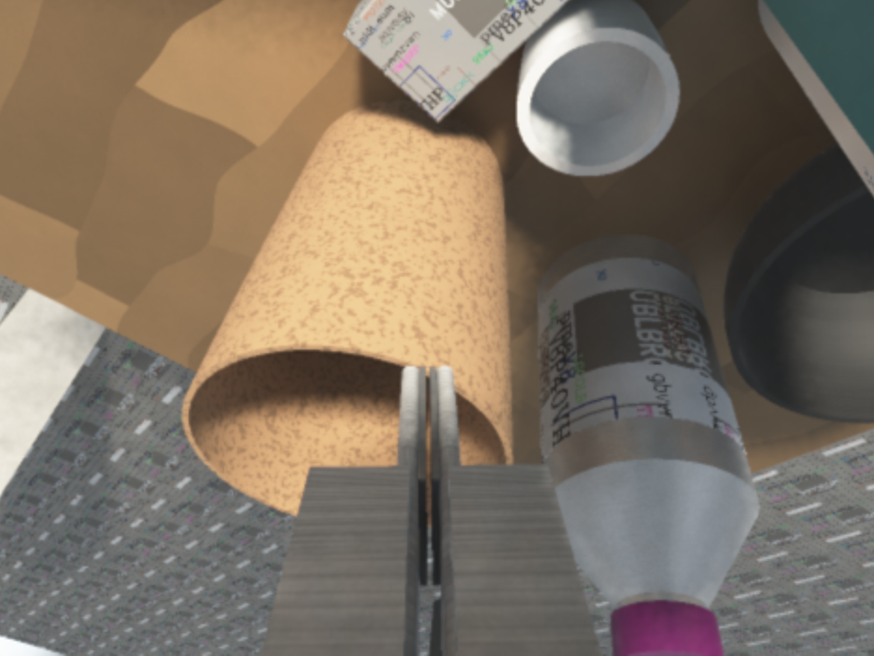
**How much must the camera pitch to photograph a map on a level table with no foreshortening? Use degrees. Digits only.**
47

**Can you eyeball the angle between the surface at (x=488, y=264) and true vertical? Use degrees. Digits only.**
3

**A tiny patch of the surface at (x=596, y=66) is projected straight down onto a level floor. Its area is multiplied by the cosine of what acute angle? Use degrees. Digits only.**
0

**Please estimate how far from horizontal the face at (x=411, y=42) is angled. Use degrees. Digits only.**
0

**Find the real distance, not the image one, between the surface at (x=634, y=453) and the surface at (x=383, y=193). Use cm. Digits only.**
10.6

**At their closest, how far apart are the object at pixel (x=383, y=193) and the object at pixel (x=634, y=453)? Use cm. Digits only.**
2.7

